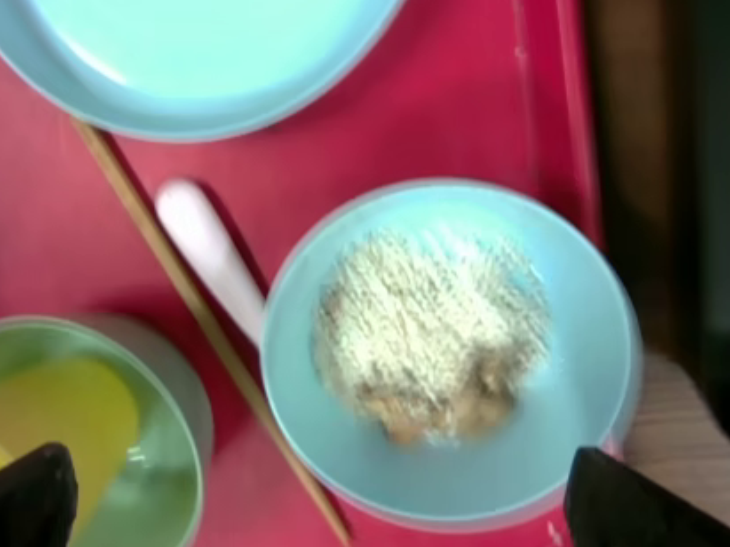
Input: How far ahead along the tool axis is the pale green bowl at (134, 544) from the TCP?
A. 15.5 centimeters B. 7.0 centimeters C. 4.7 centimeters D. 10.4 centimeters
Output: D
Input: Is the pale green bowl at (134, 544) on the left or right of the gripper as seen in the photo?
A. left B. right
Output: A
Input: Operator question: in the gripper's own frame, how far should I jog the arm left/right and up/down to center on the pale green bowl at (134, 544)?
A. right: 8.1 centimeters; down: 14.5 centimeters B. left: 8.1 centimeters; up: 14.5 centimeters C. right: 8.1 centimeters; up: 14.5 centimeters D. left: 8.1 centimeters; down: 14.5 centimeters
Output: D
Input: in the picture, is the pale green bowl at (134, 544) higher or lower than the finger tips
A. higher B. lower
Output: B
